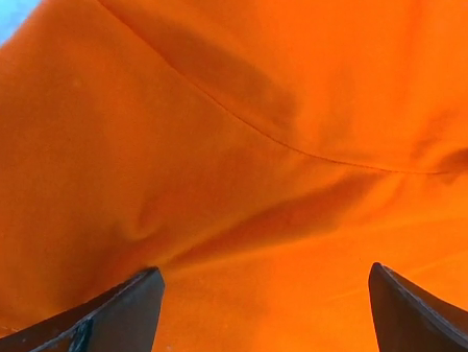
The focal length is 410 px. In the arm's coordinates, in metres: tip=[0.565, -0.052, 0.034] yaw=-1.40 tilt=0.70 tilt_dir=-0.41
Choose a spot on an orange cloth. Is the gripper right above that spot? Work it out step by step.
Orange cloth: at (259, 135)
Spot straight below the gripper: (245, 261)
Gap right in the image ≈ 0.007 m
Gap up in the image ≈ 0.048 m
Image right, in the arm's axes = (cos(yaw), sin(yaw)) = (cos(-1.40), sin(-1.40)) = (0.170, -0.985)
Image up, in the arm's axes = (-sin(yaw), cos(yaw)) = (0.985, 0.170)
Move = gap right · image right + gap up · image up = 0.007 · (0.170, -0.985) + 0.048 · (0.985, 0.170) = (0.048, 0.001) m
Goal = tip + move = (0.565, -0.052) + (0.048, 0.001) = (0.613, -0.051) m
Length of the move = √(0.048² + 0.001²) = 0.048 m
Lined up (within 0.02 m)? 0.048 ≥ 0.02, so no
